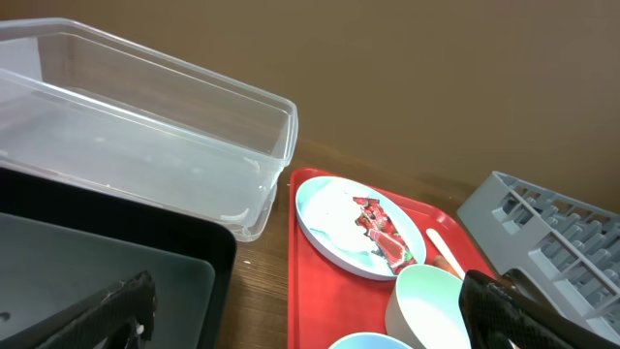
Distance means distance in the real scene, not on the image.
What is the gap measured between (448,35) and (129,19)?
540mm

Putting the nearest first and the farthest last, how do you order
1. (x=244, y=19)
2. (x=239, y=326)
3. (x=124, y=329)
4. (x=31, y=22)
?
(x=124, y=329) < (x=239, y=326) < (x=31, y=22) < (x=244, y=19)

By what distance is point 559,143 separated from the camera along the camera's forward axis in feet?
2.06

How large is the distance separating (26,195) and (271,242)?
0.22 meters

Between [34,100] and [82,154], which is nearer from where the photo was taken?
[34,100]

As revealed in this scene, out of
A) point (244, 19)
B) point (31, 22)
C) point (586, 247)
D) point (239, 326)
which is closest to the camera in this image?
point (239, 326)

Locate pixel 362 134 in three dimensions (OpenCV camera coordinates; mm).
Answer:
(104, -82, 624)

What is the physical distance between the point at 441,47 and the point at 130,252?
21.55 inches

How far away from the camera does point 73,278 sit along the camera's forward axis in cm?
23.6

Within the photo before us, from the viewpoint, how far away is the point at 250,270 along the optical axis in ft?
1.01

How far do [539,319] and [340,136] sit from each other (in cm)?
57.2

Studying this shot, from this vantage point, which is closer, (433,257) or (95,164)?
(95,164)

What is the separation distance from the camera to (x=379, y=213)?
456 millimetres

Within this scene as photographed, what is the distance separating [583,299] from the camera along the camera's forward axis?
0.37 metres

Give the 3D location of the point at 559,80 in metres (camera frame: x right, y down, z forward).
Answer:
(0.451, -0.172, 0.563)

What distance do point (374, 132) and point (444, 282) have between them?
346 mm

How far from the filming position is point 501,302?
7.6 centimetres

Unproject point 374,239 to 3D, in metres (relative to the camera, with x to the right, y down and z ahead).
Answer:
(0.083, 0.083, 0.409)

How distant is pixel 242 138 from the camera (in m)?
0.47

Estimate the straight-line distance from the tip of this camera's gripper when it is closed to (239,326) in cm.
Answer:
19.5

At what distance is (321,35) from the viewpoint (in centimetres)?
53.2

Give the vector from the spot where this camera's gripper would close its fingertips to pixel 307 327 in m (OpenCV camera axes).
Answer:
(-0.002, 0.101, 0.184)

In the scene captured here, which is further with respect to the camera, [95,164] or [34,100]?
[95,164]

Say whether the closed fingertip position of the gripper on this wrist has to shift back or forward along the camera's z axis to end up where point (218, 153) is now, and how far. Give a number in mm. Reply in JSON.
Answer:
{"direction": "forward", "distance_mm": 187}

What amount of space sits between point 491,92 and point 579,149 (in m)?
0.24

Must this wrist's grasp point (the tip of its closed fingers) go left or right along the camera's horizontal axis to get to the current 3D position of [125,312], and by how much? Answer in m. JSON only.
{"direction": "left", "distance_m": 0.047}

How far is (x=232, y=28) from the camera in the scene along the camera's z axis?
0.53m
